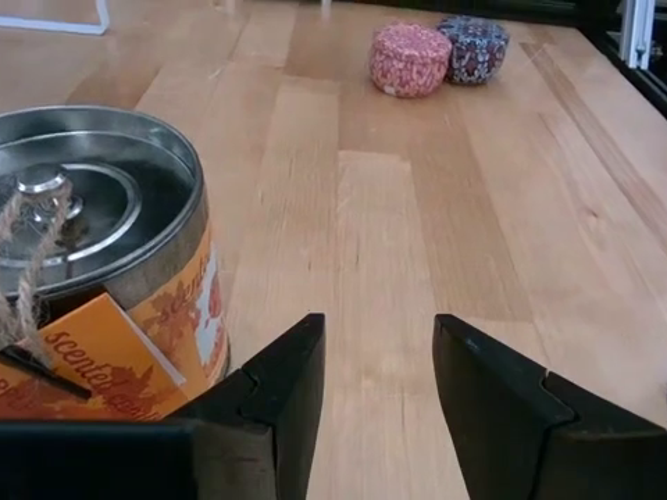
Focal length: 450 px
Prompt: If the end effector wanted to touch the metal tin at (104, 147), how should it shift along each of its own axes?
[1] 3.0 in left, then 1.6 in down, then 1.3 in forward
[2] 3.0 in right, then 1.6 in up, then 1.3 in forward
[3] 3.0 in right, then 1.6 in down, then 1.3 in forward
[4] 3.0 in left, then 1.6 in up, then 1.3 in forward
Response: 4

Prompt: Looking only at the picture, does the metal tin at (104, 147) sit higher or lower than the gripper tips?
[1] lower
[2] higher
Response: 2

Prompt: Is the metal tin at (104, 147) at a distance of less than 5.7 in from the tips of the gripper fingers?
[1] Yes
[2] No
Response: 1

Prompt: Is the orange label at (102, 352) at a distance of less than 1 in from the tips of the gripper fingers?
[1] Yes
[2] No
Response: 2

